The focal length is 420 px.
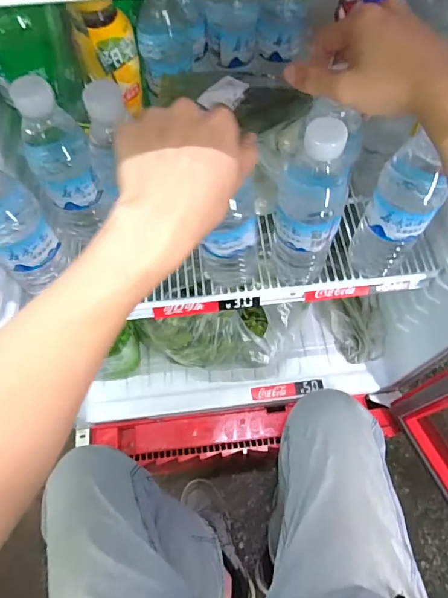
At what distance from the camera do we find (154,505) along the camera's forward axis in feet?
2.253

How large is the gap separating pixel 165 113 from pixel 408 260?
36.1 cm

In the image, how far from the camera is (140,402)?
75.1 cm

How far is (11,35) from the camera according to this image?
40.0 cm

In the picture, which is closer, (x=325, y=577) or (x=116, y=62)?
(x=116, y=62)

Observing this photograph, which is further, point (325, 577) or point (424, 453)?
point (424, 453)

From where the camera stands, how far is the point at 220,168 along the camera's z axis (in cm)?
28.0

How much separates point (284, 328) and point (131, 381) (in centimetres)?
30.2

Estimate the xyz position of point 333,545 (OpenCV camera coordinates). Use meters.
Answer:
(0.134, 0.301, 0.513)

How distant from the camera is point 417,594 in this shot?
489 millimetres

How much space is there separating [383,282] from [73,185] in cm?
36.7

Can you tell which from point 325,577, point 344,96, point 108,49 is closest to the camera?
point 344,96

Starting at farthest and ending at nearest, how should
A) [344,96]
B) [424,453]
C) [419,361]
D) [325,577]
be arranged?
[424,453] → [419,361] → [325,577] → [344,96]

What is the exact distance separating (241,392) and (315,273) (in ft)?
1.071

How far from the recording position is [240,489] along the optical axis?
1024 millimetres

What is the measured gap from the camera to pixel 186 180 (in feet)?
0.875

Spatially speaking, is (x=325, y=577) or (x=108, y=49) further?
(x=325, y=577)

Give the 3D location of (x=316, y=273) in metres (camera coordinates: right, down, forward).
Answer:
(0.111, -0.031, 0.503)

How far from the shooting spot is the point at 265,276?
1.697 feet

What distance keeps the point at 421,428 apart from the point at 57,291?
0.678 m

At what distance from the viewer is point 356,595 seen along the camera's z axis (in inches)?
18.84

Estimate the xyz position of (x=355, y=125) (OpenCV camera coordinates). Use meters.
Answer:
(0.120, -0.158, 0.382)

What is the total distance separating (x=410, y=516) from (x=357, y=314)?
0.585 m
